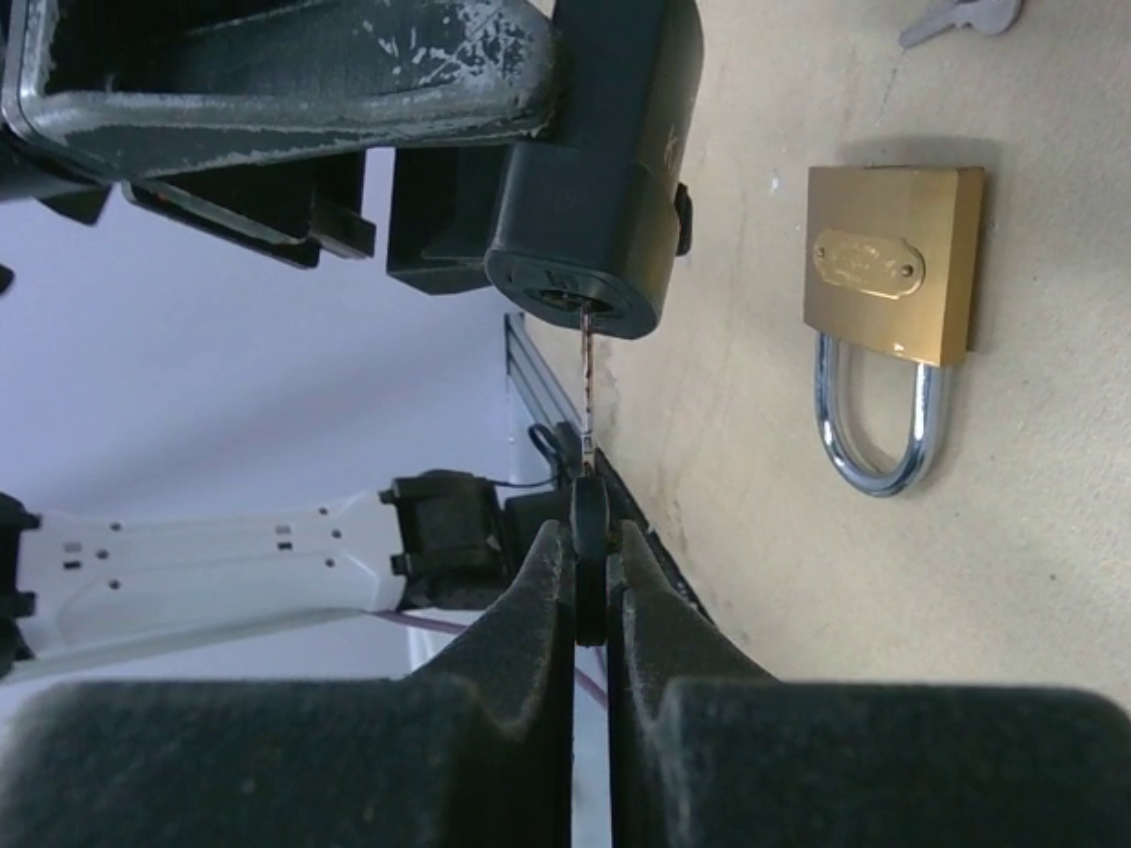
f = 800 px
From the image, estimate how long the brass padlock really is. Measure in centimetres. ~9.6 centimetres
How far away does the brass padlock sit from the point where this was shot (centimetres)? ~21.2 centimetres
